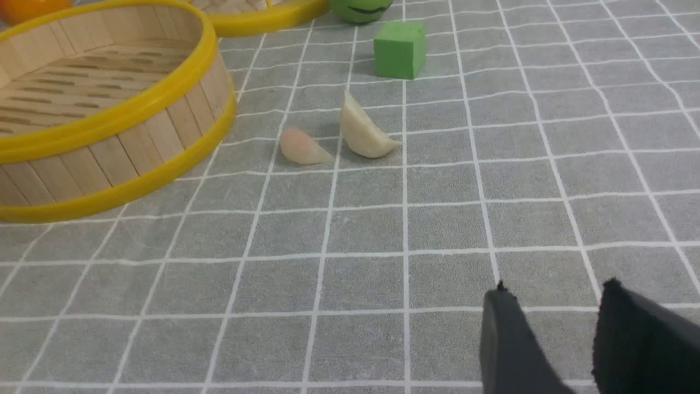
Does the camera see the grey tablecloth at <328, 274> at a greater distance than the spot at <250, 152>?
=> no
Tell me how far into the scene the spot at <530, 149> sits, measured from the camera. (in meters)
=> Depth: 0.344 meters.
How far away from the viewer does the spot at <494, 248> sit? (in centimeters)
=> 28.5 centimeters.
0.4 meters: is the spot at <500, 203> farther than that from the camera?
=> no
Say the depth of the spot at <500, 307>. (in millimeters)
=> Maybe 100 millimeters.
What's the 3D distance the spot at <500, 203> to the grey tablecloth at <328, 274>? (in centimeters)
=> Around 11.6 centimeters.
